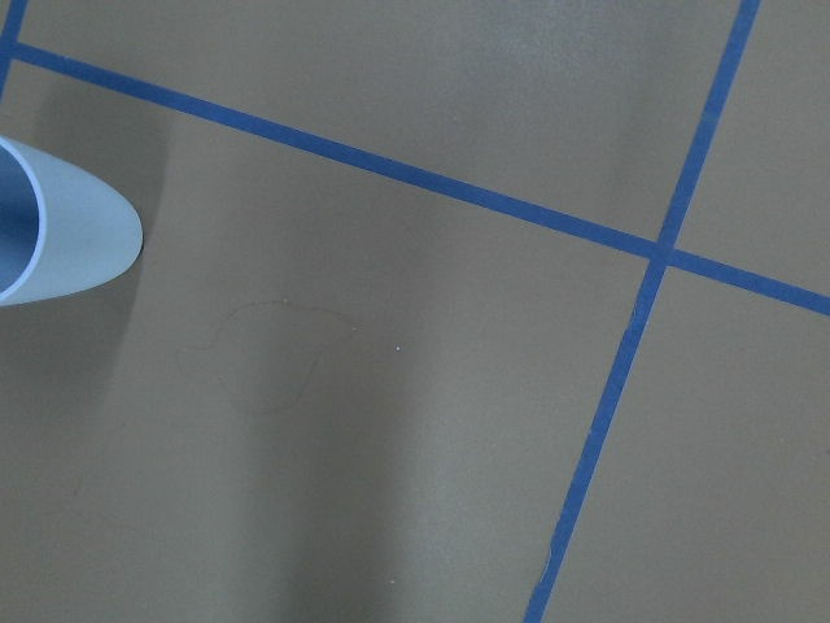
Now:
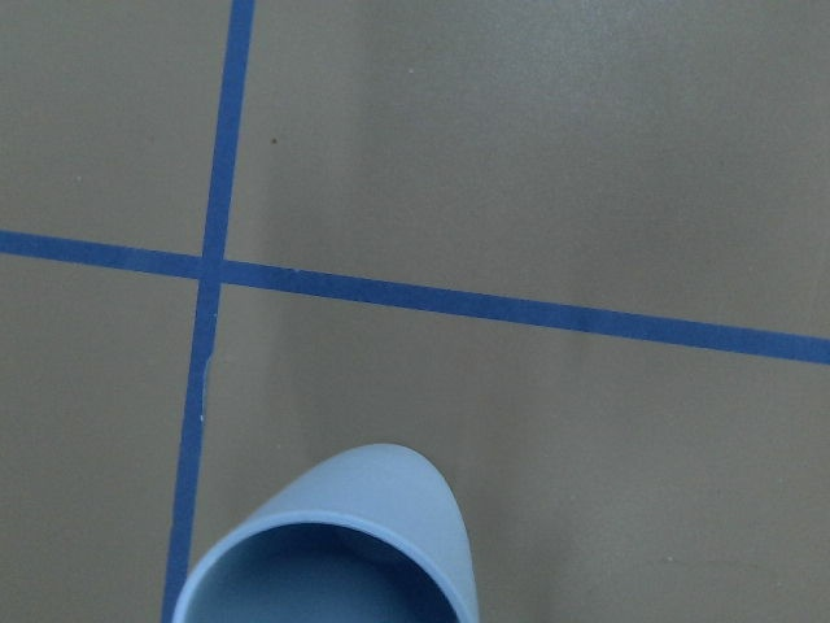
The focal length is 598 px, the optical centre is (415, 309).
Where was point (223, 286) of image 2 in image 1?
[14, 61]
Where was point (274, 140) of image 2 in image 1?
out of view
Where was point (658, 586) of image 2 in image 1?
[275, 320]
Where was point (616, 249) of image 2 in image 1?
[283, 81]
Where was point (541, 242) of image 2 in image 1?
[234, 67]
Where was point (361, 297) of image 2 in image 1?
[107, 85]
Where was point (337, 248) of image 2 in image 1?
[97, 47]
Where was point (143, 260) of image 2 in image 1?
out of view
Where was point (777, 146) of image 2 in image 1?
[397, 29]
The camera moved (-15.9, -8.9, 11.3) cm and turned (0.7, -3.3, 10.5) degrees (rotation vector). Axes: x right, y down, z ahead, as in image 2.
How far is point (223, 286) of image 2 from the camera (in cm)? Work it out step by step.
In image 1: (14, 61)
Lens distortion: small
With the camera's turn undone = (14, 61) rotated by (-0.7, 3.3, -10.5) degrees = (28, 149)
Shift in x = 28 - 223 = -195 px
Pixels from centre = 28 - 415 = -387 px
Depth = (focal length * move right - pixels from centre * move ahead) / shift = (598 * (-15.9) - (-387) * 11.3) / (-195) = (-9508.2 - (-4373.1)) / (-195) = -5135.1 / (-195) = 26.3 cm
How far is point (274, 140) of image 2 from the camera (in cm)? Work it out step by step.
In image 1: out of view, so can't triangulate
Depth ≈ 25.0 cm
